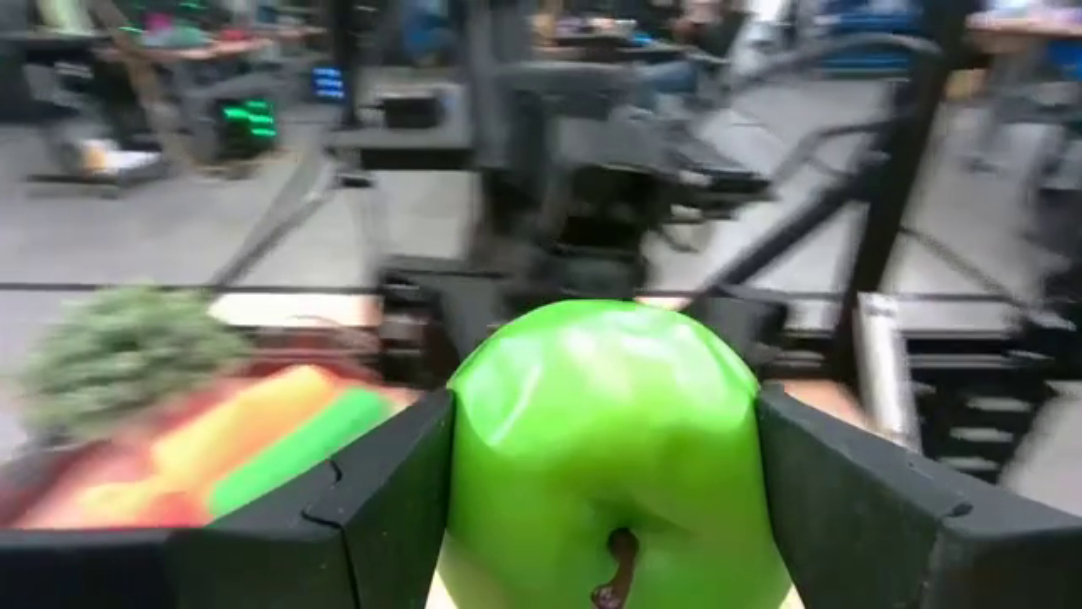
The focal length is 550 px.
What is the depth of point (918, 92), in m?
0.422
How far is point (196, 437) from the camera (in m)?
0.396
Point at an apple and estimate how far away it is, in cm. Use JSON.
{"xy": [611, 518], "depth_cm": 8.9}
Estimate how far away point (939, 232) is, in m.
2.936
